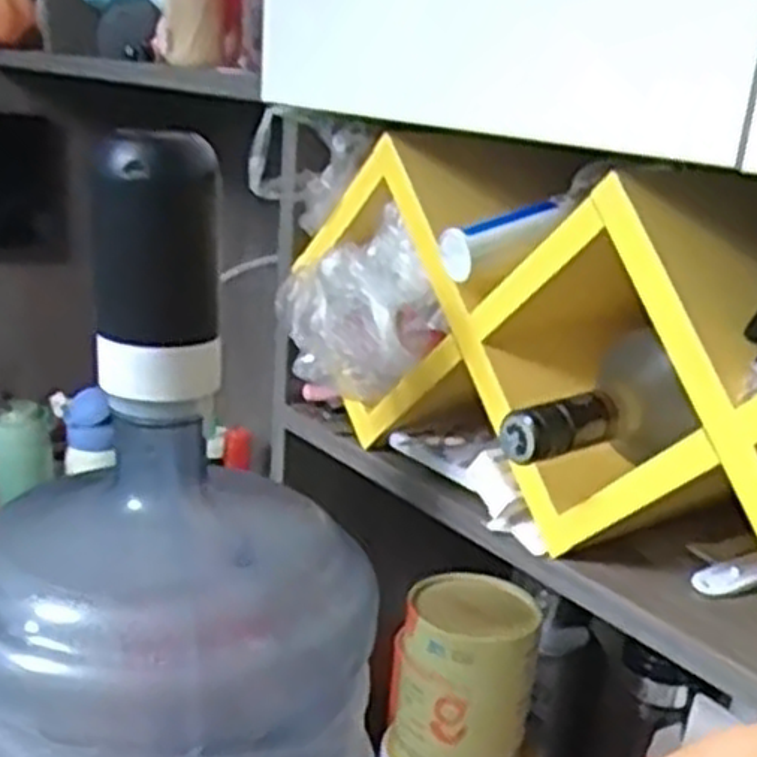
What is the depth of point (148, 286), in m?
0.499
